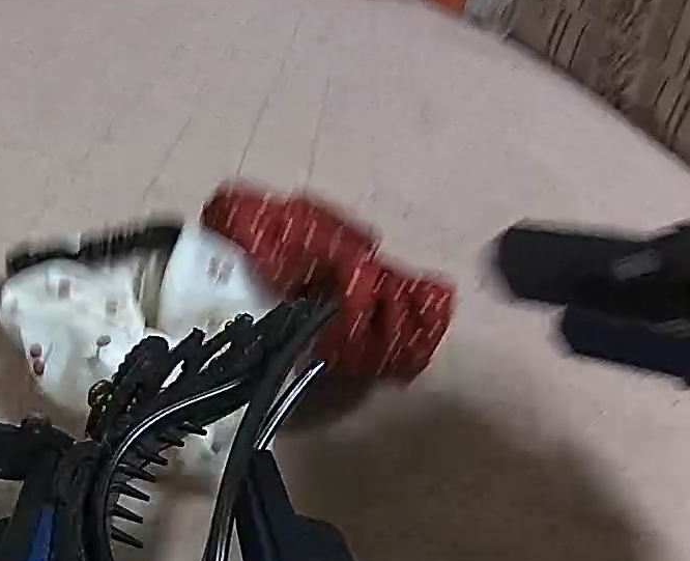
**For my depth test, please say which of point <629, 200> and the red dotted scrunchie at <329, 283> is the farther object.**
Checking point <629, 200> against the red dotted scrunchie at <329, 283>, the farther from the camera turns out to be point <629, 200>.

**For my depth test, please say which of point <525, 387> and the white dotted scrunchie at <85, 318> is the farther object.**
Checking point <525, 387> against the white dotted scrunchie at <85, 318>, the farther from the camera turns out to be point <525, 387>.

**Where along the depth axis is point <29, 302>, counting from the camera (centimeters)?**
The camera is separated from point <29, 302> by 16.7 centimeters.

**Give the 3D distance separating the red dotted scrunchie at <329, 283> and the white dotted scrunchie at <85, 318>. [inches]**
Measured in 3D, the distance from the red dotted scrunchie at <329, 283> to the white dotted scrunchie at <85, 318> is 2.7 inches.

